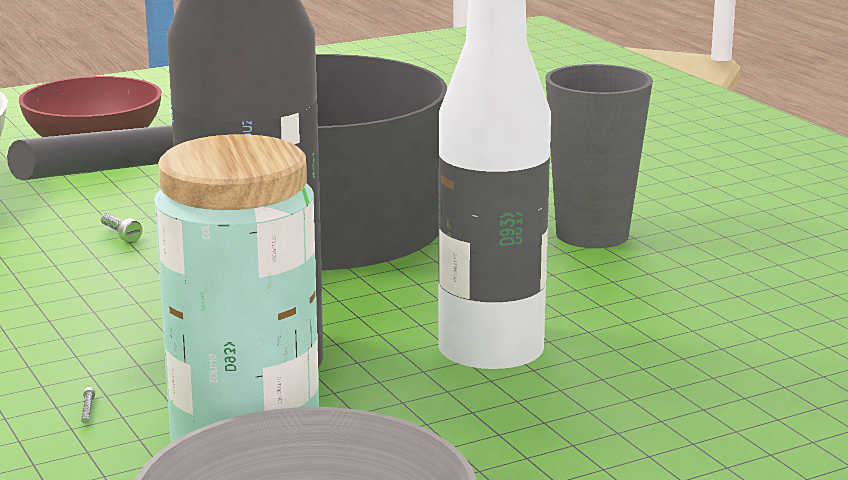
Operator: Give me a length estimate for the jar.
Robot: roughly 13.3 centimeters
Operator: Is it the jar or the bowl at (90, 102) that's farther from the camera?
Robot: the bowl
Operator: Check whether the width of the jar is under 4 centimeters. Write 1 for yes and 0 for no.
Robot: 0
